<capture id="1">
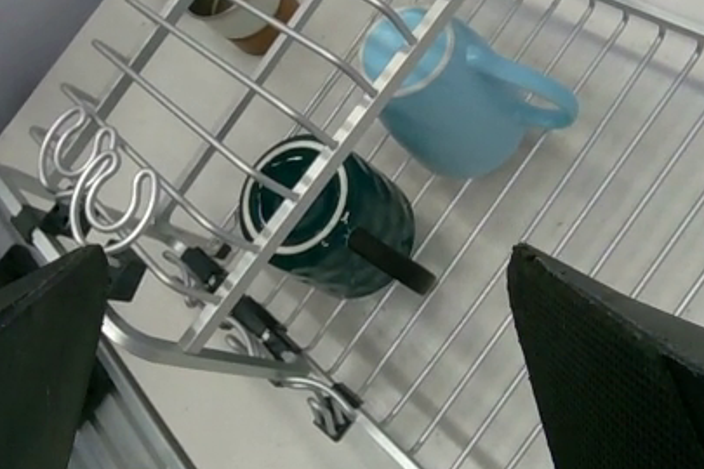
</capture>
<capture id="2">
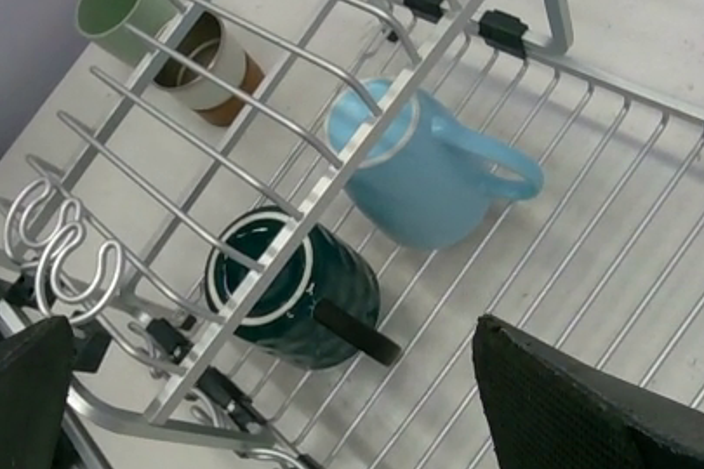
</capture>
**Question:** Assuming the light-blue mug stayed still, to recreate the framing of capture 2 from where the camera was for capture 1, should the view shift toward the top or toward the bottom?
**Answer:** Toward the top

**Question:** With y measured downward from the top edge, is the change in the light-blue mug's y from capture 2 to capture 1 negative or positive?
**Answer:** Negative

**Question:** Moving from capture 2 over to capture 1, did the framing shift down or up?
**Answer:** Down

